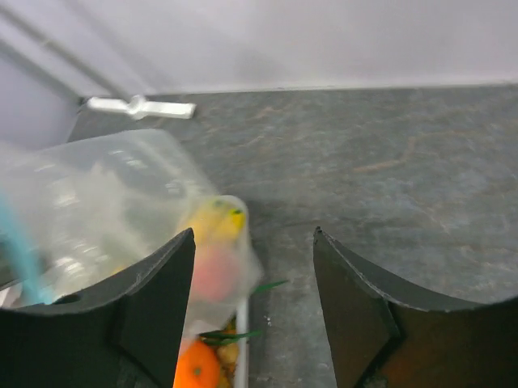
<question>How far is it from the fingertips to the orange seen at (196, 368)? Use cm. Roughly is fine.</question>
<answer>25</answer>
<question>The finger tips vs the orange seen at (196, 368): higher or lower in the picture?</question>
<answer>higher</answer>
